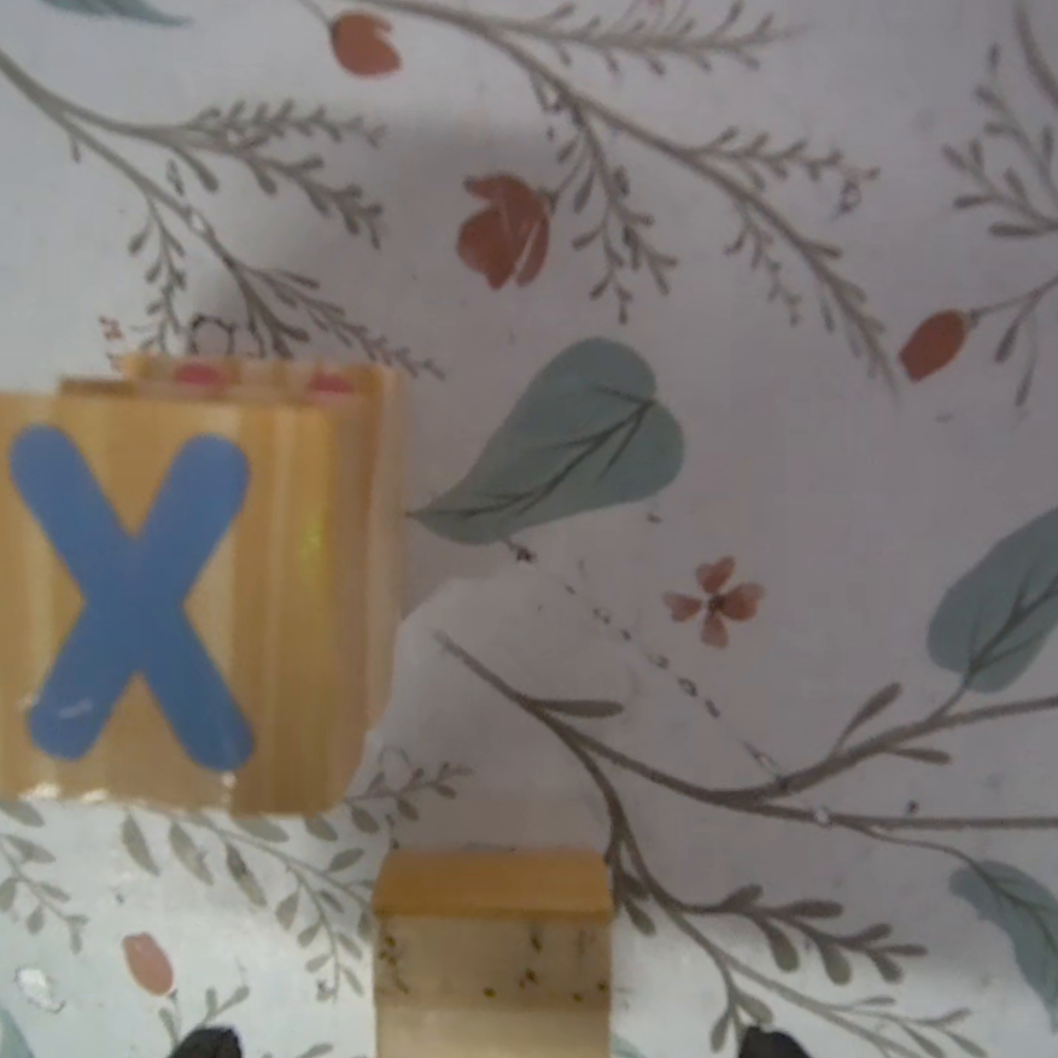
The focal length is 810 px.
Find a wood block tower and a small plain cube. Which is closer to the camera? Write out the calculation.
Wood block tower: at (169, 590), depth ~ 6.1 cm
Small plain cube: at (489, 991), depth ~ 9.9 cm
Comparison: 6.1 < 9.9
Closer to the camera: wood block tower
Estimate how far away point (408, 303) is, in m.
0.098
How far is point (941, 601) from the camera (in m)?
0.103
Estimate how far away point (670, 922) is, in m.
0.113
